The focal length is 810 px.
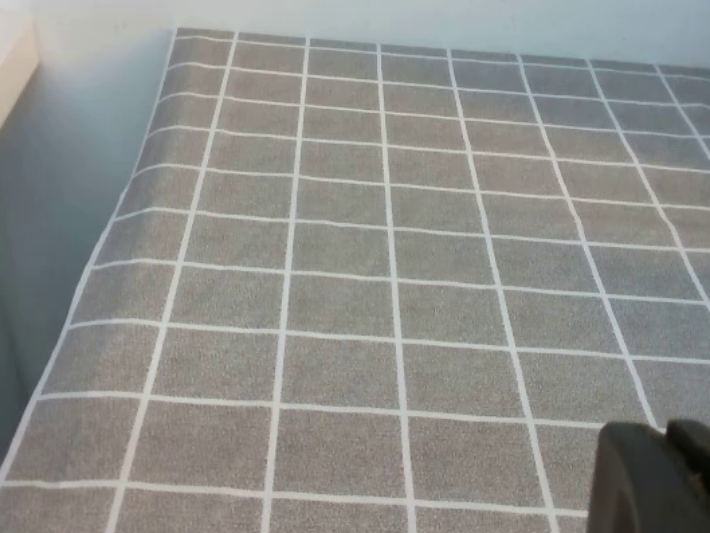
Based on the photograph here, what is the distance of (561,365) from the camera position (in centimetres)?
34.6

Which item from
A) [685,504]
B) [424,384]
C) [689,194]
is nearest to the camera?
[685,504]

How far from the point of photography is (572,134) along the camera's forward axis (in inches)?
19.86

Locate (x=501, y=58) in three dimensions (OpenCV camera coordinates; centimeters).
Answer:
(10.3, -14.7, 57.8)

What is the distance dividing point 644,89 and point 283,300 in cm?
33.5

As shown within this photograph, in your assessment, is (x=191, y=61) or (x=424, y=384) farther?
(x=191, y=61)

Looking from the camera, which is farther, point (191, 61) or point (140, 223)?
point (191, 61)

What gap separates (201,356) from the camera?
0.329 m

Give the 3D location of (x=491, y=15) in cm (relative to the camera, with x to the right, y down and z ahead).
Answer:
(9.5, -17.4, 56.9)

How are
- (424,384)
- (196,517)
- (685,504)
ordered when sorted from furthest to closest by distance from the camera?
(424,384) > (196,517) > (685,504)

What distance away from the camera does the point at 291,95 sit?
508 mm

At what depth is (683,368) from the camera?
352mm

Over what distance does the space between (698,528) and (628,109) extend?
0.494 meters

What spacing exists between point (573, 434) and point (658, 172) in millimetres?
221

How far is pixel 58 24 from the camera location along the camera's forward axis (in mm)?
564

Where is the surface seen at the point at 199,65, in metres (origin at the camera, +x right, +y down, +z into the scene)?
(-0.101, -0.131, 0.527)

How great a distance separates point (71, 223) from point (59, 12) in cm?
18.2

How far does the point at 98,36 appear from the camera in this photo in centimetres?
57.0

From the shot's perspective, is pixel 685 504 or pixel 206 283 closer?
pixel 685 504

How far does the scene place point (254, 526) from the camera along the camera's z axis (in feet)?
0.892

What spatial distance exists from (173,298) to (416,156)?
7.05 inches

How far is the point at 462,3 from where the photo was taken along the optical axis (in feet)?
1.846

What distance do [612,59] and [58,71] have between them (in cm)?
39.8
